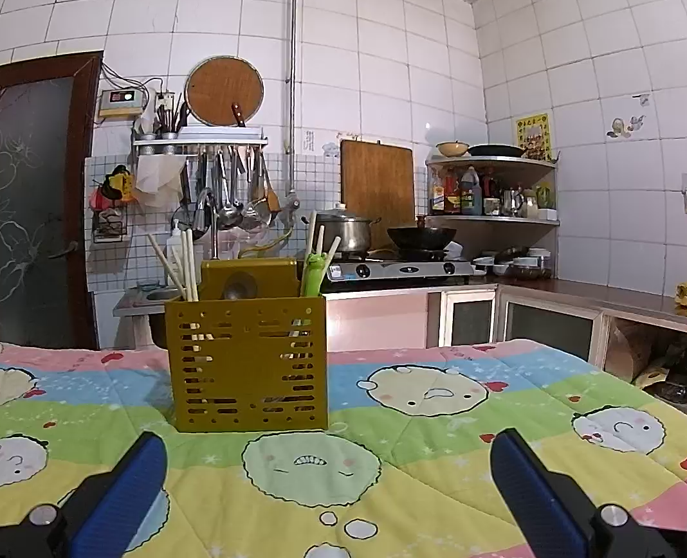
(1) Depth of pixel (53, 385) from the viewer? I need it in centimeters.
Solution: 41.2
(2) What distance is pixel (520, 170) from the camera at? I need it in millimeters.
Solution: 2021
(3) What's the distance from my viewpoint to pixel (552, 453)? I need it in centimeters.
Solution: 27.7
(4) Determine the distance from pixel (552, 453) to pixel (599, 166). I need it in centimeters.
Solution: 196.2
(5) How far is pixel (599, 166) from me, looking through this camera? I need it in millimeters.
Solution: 1683
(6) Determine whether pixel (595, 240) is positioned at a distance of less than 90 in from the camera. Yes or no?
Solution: Yes
